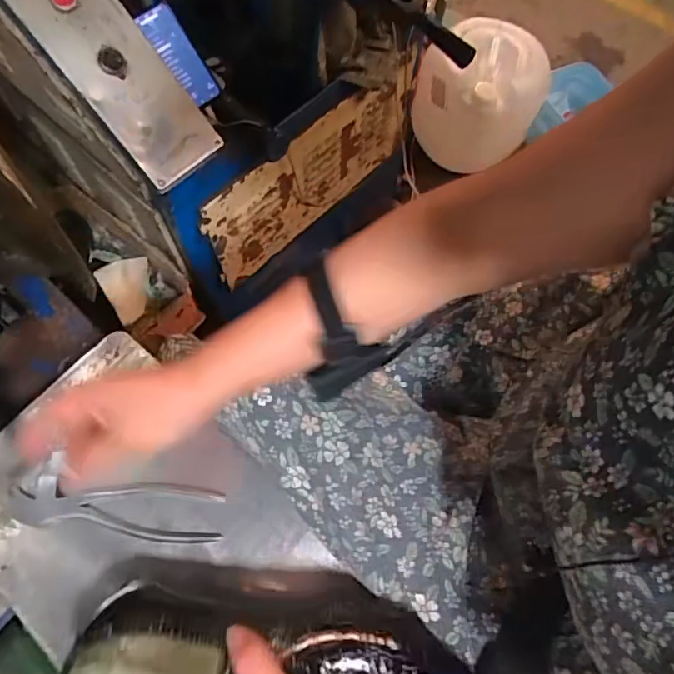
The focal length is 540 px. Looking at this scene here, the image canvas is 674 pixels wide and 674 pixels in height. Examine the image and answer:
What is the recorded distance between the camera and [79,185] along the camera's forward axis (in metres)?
1.095

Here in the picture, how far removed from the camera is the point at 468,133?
146.4cm

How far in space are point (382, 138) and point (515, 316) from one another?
822 millimetres

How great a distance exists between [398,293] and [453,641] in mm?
257

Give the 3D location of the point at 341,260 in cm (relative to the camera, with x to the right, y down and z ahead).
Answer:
(0.3, -5.8, 39.8)

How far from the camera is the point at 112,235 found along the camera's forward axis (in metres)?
1.099

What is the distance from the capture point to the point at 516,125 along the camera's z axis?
1464 millimetres

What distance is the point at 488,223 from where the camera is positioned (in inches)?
13.45

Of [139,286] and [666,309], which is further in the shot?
[139,286]

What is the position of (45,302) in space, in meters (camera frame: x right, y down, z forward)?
(-0.350, -0.043, 0.653)

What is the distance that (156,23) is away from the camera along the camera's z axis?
78.7 cm

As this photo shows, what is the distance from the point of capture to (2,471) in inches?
20.94

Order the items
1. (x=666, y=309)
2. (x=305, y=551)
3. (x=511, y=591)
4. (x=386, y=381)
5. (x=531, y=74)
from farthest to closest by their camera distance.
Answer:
(x=531, y=74) > (x=386, y=381) > (x=305, y=551) > (x=511, y=591) > (x=666, y=309)

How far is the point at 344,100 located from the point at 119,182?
0.431m

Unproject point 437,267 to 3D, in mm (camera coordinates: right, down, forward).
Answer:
(73, -50, 383)

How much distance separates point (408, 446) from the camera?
0.477 meters

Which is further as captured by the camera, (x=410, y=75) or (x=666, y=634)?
(x=410, y=75)

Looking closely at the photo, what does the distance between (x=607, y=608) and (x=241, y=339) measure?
270mm

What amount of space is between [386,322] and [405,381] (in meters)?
0.170

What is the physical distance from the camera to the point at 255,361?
39.8 cm

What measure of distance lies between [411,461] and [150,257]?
2.661ft

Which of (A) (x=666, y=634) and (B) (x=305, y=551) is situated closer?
(A) (x=666, y=634)

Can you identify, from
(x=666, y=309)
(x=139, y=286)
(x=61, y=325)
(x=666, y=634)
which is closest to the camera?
(x=666, y=634)
